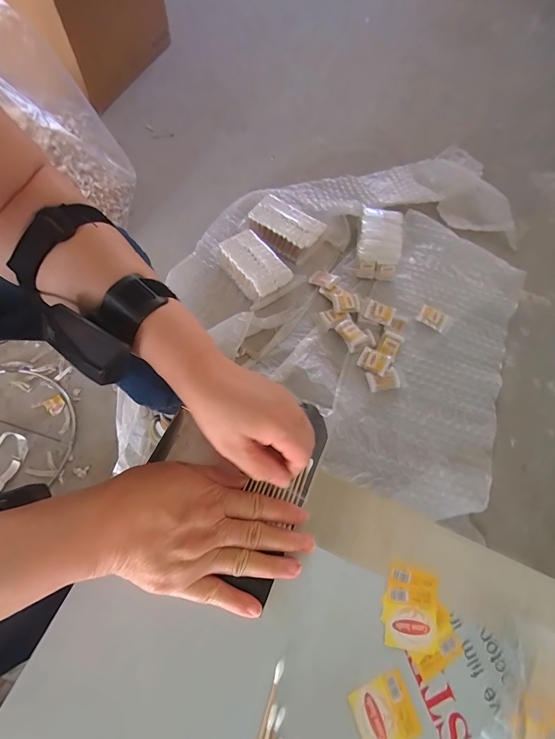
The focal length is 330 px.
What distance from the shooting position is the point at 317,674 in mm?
251

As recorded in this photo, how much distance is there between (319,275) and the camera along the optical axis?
3.053 feet

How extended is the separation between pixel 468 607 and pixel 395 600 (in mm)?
58

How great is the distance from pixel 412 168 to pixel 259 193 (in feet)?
1.828

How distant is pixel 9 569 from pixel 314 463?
229 millimetres

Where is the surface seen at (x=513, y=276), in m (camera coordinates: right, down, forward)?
(0.671, -0.265, 0.946)

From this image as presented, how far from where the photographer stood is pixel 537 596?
0.884 feet

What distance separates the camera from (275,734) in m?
0.233

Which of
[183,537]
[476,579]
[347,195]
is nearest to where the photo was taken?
[183,537]

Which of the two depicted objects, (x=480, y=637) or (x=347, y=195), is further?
(x=347, y=195)

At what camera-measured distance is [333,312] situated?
89.5 centimetres

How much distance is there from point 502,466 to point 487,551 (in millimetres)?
626

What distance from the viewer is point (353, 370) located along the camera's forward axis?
2.806 feet

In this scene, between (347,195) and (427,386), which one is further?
(347,195)

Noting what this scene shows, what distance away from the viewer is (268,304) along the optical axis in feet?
3.010

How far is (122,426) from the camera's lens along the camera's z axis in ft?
2.339

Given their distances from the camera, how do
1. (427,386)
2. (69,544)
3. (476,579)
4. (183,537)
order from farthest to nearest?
(427,386) → (476,579) → (183,537) → (69,544)

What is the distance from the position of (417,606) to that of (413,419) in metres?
0.577

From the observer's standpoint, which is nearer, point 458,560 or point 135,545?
point 135,545

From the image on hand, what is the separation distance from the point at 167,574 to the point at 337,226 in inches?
40.66

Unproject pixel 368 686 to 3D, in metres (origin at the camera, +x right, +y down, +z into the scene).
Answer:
(0.068, 0.236, 0.248)

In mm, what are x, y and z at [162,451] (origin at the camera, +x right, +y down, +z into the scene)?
(-107, 77, 310)

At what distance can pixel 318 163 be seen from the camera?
124.3cm
